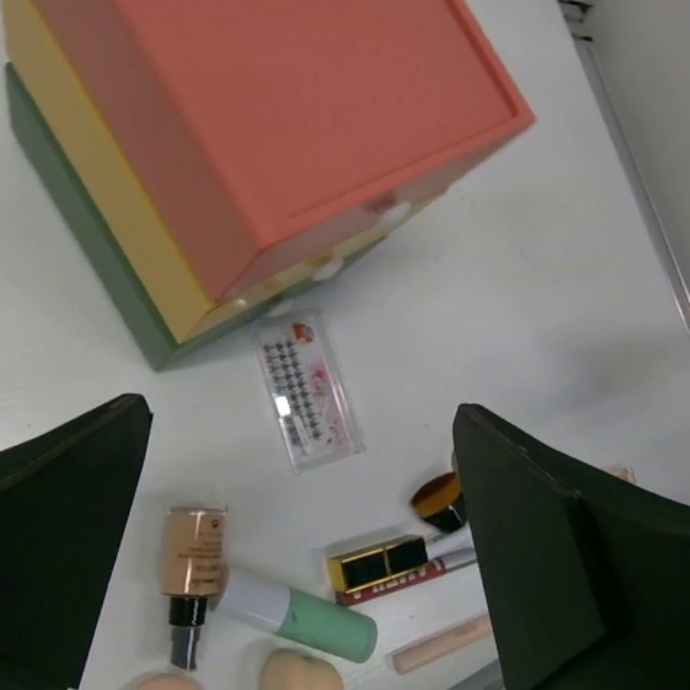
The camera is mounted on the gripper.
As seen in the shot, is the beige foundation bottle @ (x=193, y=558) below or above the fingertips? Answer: Below.
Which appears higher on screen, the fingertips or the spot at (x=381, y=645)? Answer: The fingertips.
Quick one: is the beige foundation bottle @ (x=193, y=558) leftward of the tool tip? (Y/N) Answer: Y.
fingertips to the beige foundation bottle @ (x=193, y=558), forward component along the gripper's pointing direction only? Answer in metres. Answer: 0.037 metres.
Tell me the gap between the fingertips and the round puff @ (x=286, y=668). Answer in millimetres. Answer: 291 millimetres.
